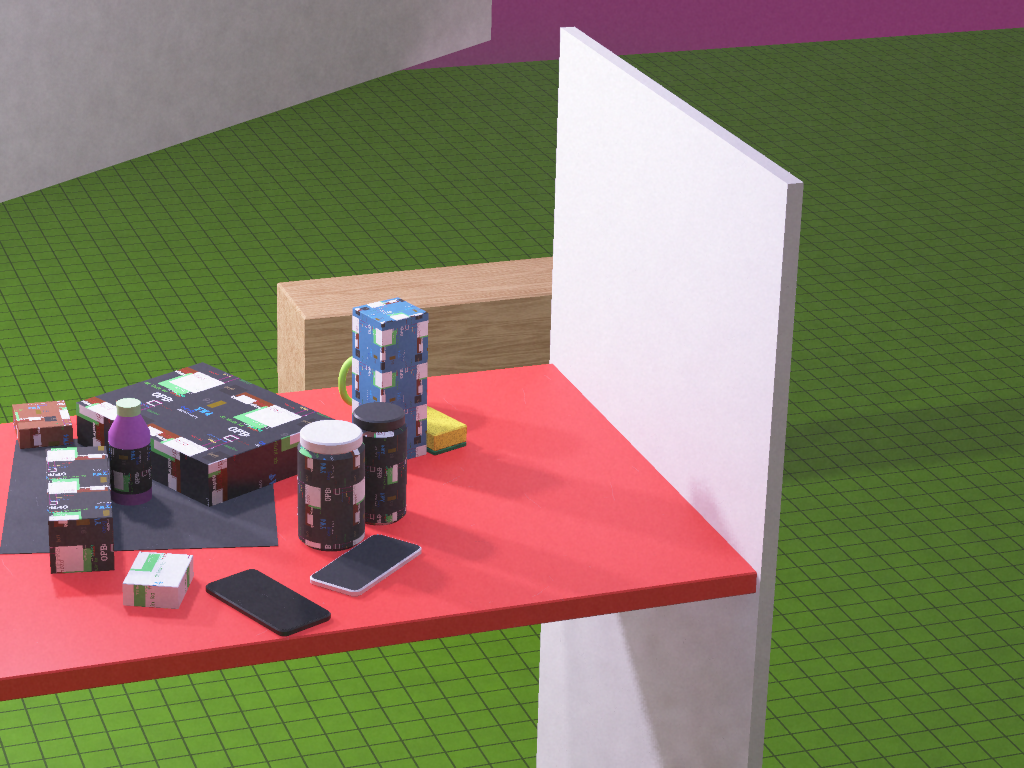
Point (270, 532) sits ten feet from the camera.
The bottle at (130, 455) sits ten feet from the camera.
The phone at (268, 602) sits ten feet from the camera.
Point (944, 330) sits twenty feet from the camera.
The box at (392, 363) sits eleven feet from the camera.
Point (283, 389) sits sixteen feet from the camera.
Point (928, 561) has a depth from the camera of sixteen feet.
